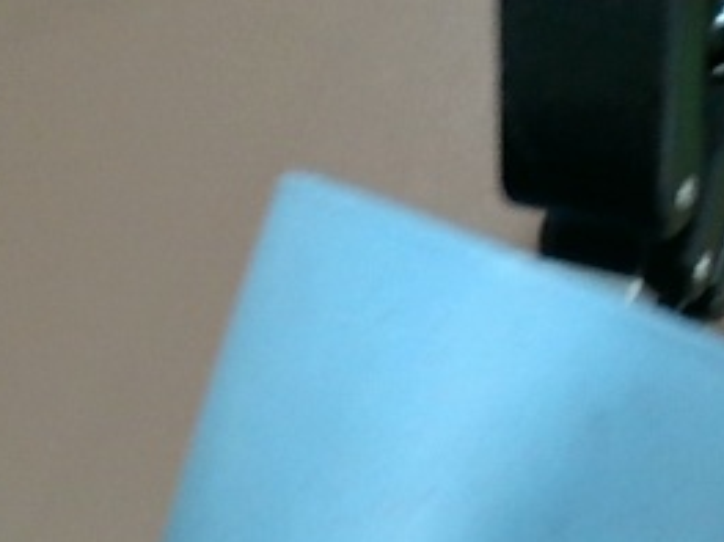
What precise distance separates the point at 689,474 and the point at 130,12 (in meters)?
0.527

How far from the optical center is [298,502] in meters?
0.129

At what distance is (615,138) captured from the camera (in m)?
0.152

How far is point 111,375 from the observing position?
0.573 metres

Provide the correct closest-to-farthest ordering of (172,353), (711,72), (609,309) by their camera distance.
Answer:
1. (609,309)
2. (711,72)
3. (172,353)

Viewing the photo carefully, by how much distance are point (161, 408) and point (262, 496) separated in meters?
0.447

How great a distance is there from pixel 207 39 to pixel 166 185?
83mm

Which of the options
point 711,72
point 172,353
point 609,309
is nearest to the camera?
point 609,309

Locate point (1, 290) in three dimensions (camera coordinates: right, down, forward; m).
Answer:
(-0.191, 0.011, 0.587)

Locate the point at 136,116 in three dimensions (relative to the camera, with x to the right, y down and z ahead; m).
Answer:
(-0.120, -0.083, 0.592)

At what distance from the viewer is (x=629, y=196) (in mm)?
155

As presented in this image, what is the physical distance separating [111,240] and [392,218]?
1.576 feet

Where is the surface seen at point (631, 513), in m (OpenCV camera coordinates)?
(0.033, 0.030, 0.128)

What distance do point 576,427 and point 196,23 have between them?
511 millimetres

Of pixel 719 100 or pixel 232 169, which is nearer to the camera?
pixel 719 100

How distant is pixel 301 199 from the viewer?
135mm

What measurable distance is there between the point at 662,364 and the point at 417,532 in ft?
0.114

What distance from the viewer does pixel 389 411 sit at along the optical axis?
12.3cm

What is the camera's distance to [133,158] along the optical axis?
58.9 centimetres

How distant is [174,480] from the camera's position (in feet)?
1.843

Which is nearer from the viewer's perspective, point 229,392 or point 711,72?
point 229,392

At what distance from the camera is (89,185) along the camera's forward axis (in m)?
0.590

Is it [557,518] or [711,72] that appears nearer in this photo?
[557,518]
